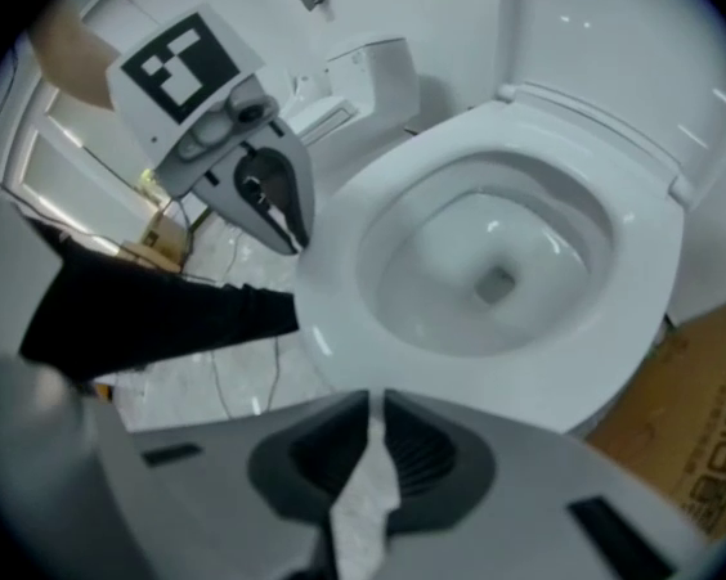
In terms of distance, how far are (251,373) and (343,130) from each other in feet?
3.264

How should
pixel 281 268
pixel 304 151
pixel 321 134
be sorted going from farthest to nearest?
pixel 281 268, pixel 321 134, pixel 304 151

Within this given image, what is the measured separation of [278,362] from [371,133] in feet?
3.041

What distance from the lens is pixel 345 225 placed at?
19.1cm

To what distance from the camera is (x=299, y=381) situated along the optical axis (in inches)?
25.16

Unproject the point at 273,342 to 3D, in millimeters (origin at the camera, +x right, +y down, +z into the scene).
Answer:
(-368, 213, 742)

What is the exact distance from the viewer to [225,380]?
775mm

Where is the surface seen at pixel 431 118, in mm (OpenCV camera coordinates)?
(280, -734, 641)

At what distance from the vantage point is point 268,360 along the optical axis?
72.1 cm

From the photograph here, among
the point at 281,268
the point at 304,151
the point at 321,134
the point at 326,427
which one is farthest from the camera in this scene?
the point at 281,268

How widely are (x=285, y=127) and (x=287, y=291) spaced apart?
31.47 inches

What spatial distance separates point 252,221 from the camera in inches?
5.57

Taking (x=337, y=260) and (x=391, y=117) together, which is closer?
(x=337, y=260)

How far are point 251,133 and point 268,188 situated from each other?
7.2 cm

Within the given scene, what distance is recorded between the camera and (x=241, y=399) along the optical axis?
703mm

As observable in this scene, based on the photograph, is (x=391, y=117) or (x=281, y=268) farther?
(x=281, y=268)

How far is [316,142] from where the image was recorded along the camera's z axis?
1.825ft

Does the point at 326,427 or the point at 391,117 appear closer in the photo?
the point at 326,427

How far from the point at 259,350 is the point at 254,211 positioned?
2.567ft

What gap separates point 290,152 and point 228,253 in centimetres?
144.0

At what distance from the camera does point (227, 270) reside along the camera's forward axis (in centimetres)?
116.0

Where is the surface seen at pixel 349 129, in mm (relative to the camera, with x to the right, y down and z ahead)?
(-53, -547, 554)

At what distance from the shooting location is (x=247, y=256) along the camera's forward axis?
112.0 cm
